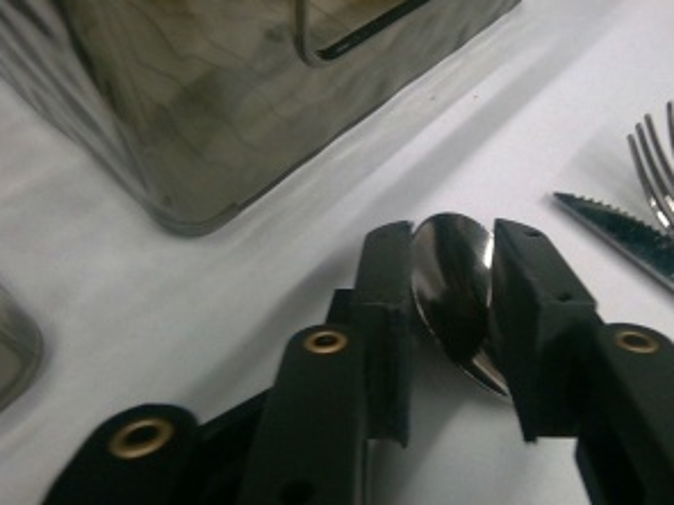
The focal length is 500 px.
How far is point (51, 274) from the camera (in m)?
0.103
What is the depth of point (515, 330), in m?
0.080
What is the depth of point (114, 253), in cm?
10.8
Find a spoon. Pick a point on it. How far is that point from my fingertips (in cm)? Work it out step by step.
Where the fingertips would meet: pixel (449, 264), depth ≈ 11.4 cm
Spoon: pixel (451, 244), depth ≈ 9.3 cm
Forward = object depth - fingertip depth = 9.3 - 11.4 = -2.1 cm
Right of the fingertips ≈ -0.1 cm
Down from the fingertips ≈ -0.5 cm
Total distance = √(forward² + right² + down²) = √((-2.1)² + (-0.1)² + (-0.5)²) = 2.2 cm
